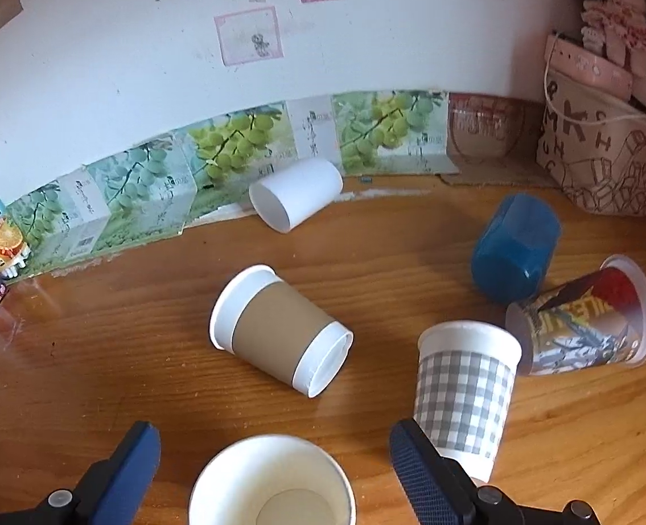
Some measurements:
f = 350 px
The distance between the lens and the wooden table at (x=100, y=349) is 29.1 centimetres.
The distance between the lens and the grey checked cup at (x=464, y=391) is 17.0 centimetres.
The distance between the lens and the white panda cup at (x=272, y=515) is 17.5 centimetres.
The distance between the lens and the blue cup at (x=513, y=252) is 25.7 centimetres.
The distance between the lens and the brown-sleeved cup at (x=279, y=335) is 21.5 centimetres.
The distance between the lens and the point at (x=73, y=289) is 37.0 centimetres.
